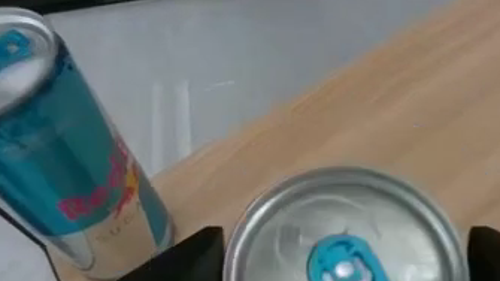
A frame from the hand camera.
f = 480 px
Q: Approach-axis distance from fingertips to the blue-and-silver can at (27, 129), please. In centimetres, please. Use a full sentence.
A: Counting only the direction the gripper points, the blue-and-silver can at (27, 129) is ahead of the jaw tips by 4.5 centimetres.
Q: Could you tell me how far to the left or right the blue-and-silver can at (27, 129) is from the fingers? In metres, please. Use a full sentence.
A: Relative to the jaws, the side-to-side position of the blue-and-silver can at (27, 129) is 0.093 metres left.
